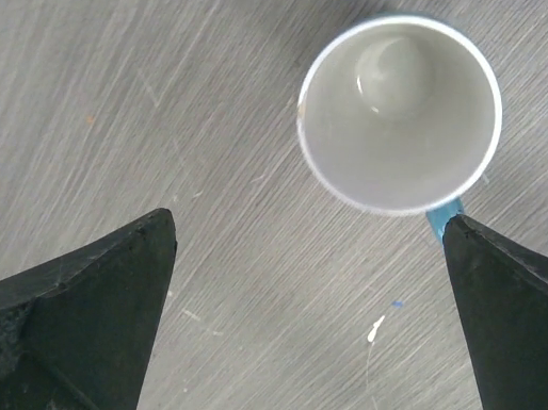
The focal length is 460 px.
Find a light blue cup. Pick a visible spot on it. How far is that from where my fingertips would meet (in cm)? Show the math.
Where the fingertips would meet: pixel (308, 224), depth ~ 14.9 cm
Light blue cup: pixel (400, 101), depth ~ 28.5 cm
Ahead = object depth - fingertip depth = 28.5 - 14.9 = 13.6 cm
Right of the fingertips ~ 5.4 cm
Down from the fingertips ~ -5.9 cm
Total distance = sqrt(ahead**2 + right**2 + down**2) = sqrt(13.6**2 + 5.4**2 + (-5.9)**2) = 15.8 cm
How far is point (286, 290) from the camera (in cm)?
34.9
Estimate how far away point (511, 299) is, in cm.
9.9
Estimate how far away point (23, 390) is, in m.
0.073
